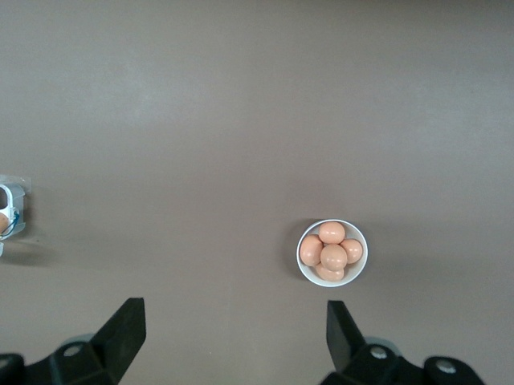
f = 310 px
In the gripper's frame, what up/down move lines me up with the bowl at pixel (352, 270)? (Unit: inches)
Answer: down by 4.4
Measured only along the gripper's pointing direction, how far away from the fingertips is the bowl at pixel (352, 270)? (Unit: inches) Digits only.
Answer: 13.8
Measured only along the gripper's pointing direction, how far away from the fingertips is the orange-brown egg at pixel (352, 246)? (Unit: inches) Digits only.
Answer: 13.5
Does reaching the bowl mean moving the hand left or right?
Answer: right
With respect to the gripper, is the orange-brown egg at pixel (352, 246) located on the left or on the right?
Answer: right
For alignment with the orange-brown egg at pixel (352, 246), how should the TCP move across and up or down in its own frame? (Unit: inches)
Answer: right by 6.6 and down by 2.7
